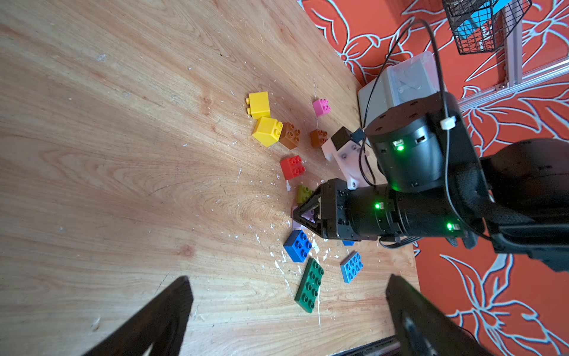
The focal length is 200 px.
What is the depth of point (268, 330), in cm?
25.0
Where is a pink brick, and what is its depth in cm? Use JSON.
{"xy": [321, 104], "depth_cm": 44.4}
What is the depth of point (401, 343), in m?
0.082
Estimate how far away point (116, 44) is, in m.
0.207
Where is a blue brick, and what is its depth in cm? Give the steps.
Location: (297, 245)
Edge pixels: (287, 253), (308, 240)
Apparent size = √((308 - 287)² + (253 - 240)²) = 25 px
Real size ≈ 3.8 cm
Depth = focal length · real size / apparent size = 200 · 3.8 / 25 = 30.4 cm
